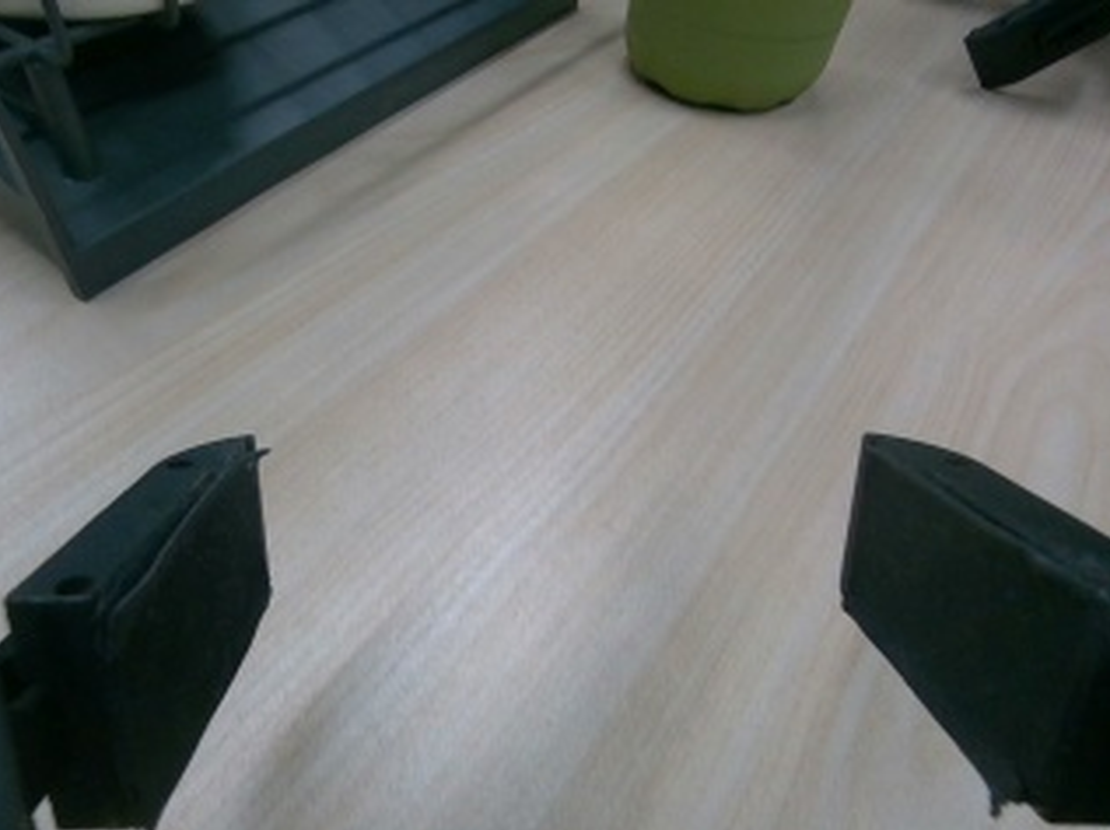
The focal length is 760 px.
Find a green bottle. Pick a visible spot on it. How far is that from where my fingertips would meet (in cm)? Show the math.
Where the fingertips would meet: pixel (562, 471), depth ~ 11.4 cm
Green bottle: pixel (730, 54), depth ~ 23.4 cm
Forward = object depth - fingertip depth = 23.4 - 11.4 = 12.0 cm
Right of the fingertips ~ 6.2 cm
Down from the fingertips ~ -12.1 cm
Total distance = sqrt(forward**2 + right**2 + down**2) = sqrt(12.0**2 + 6.2**2 + (-12.1)**2) = 18.1 cm
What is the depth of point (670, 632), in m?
0.13
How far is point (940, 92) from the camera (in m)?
0.27
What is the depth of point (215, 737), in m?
0.12
